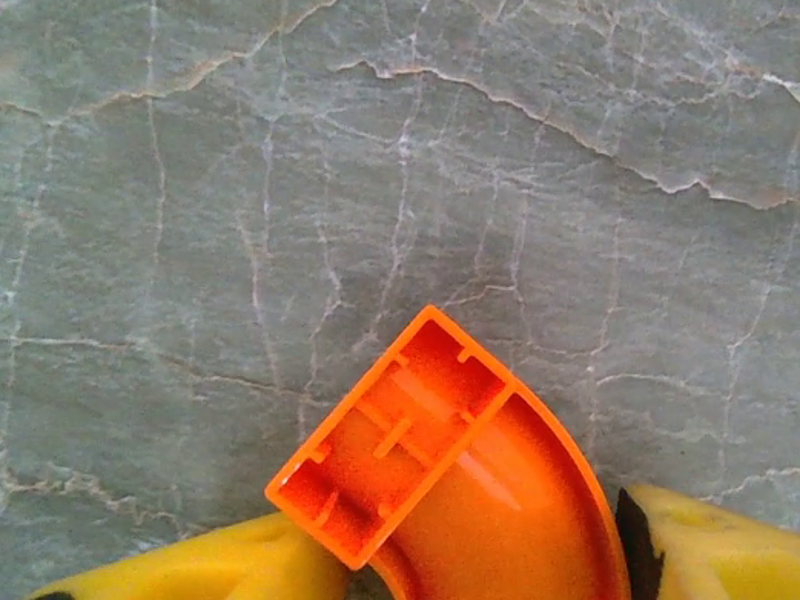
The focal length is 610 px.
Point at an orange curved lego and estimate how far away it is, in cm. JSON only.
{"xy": [458, 517], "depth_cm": 8.6}
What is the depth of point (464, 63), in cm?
9.6
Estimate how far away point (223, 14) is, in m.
0.093
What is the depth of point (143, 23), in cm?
9.2
